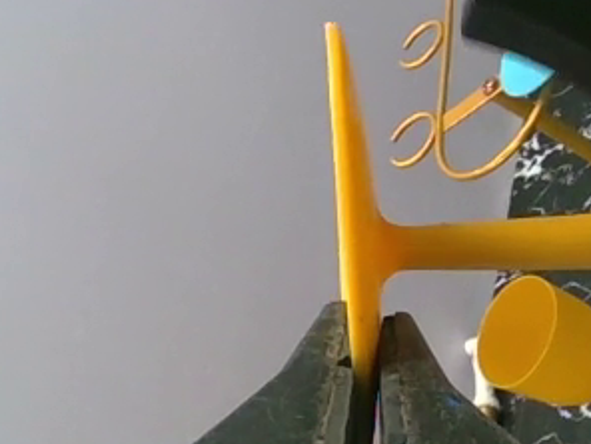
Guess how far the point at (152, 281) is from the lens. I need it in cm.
78.2
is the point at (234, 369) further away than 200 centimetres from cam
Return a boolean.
False
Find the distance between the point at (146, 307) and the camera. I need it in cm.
77.3
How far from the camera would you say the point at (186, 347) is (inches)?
30.7
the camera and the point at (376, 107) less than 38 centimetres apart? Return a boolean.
False
